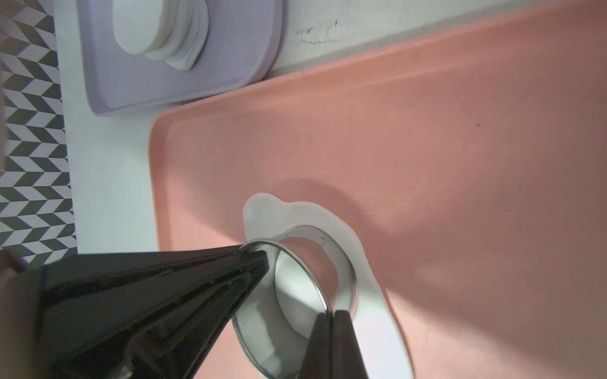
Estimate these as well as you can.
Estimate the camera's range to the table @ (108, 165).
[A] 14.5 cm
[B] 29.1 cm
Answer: B
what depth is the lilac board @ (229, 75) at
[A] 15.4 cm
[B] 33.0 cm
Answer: A
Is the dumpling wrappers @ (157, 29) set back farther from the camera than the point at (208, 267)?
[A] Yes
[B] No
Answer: A
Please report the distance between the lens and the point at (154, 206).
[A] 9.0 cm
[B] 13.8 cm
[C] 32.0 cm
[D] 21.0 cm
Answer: D
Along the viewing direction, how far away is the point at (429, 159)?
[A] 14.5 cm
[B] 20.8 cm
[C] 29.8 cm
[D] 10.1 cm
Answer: D
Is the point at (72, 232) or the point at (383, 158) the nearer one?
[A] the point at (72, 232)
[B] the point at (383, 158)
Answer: B
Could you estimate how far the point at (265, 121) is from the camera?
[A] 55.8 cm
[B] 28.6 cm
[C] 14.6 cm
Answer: C
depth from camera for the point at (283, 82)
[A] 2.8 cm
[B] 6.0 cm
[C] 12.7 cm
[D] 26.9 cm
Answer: C
